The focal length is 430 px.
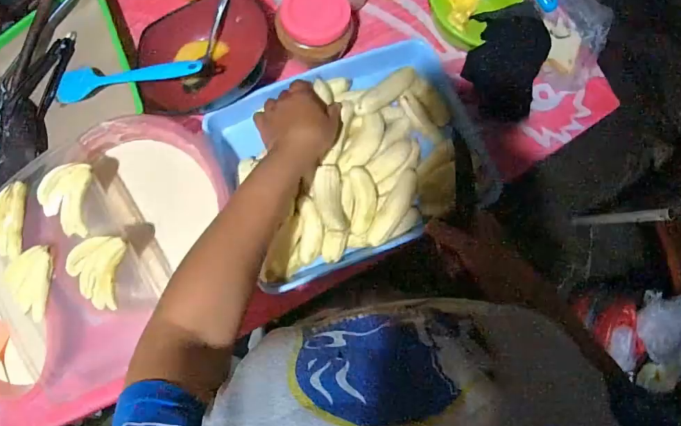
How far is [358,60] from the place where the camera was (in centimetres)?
54.4

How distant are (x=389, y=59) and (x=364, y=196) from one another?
20.4cm

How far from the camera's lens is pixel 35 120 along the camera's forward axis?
517 millimetres

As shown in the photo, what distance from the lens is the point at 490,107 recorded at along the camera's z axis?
553mm

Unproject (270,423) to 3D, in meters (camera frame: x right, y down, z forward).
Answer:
(-0.035, 0.112, 0.205)

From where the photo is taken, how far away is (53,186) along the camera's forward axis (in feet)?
1.385

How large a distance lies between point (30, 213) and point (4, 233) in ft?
0.146

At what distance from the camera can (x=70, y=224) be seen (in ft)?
1.398

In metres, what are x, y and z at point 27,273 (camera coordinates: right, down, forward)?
(-0.376, 0.074, 0.412)

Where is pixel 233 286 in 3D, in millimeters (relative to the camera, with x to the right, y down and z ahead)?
(-84, 58, 325)

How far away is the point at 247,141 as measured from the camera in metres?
0.540

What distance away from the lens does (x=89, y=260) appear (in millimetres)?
418

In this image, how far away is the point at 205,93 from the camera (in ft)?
1.778

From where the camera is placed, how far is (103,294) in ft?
1.375

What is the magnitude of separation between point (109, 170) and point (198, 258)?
276mm
